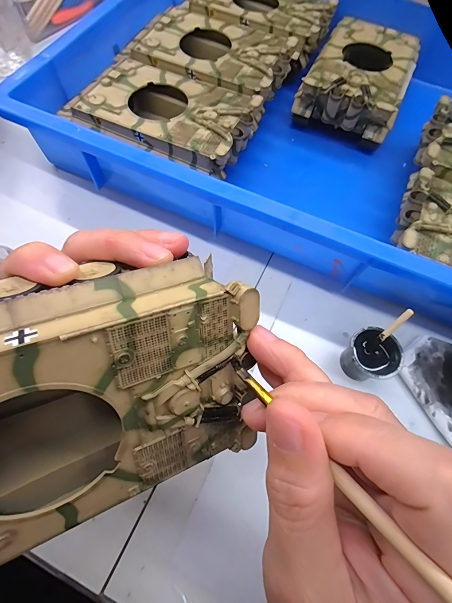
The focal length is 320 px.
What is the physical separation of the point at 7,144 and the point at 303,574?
0.430 metres

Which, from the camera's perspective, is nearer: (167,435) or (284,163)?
(167,435)

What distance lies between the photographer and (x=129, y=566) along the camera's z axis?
19.7 centimetres

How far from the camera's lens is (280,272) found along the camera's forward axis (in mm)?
292

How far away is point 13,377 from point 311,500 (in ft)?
0.311

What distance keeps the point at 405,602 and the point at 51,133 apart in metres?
0.337

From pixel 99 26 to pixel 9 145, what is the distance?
0.501ft

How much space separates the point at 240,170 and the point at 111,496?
0.974 feet

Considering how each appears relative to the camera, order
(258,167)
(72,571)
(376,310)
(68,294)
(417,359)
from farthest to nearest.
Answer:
(258,167) > (376,310) > (417,359) > (72,571) > (68,294)

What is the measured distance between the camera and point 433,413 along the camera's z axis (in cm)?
23.6

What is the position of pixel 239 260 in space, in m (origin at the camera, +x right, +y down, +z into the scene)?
(0.013, -0.038, 0.297)

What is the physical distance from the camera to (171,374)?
12.7 centimetres

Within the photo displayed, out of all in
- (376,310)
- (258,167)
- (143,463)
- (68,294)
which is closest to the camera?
(68,294)

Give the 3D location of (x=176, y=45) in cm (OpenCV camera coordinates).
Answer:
(-5.3, -27.2, 33.9)

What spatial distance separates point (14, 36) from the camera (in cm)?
39.9

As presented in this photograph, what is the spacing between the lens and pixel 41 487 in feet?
0.441

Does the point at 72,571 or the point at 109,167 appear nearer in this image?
the point at 72,571

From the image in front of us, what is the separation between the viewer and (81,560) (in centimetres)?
19.7

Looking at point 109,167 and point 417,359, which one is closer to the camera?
point 417,359

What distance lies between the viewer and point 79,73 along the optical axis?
32.5 centimetres

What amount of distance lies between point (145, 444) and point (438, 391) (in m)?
0.224

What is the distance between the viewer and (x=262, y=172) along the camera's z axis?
33.4cm

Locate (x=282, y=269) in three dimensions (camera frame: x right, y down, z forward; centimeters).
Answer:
(5.2, -2.9, 29.3)
